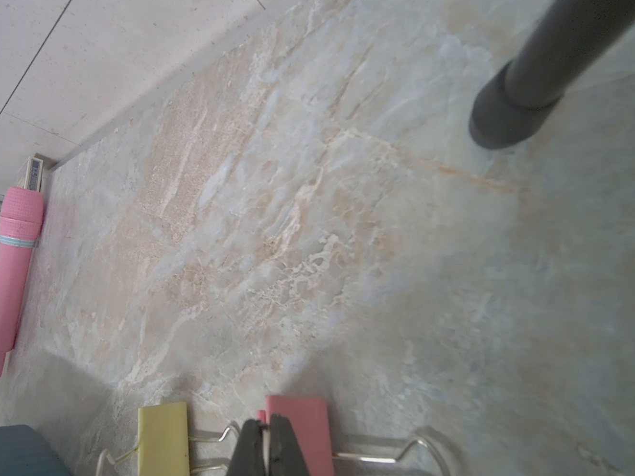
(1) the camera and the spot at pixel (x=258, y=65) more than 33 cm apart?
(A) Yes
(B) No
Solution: B
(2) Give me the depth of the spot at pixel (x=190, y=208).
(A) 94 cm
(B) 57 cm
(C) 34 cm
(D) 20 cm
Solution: D
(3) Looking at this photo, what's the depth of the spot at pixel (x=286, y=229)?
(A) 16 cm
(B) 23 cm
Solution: A
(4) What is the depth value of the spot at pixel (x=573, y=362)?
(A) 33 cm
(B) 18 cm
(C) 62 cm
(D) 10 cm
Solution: D
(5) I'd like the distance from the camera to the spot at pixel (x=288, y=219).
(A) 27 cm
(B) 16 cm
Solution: B
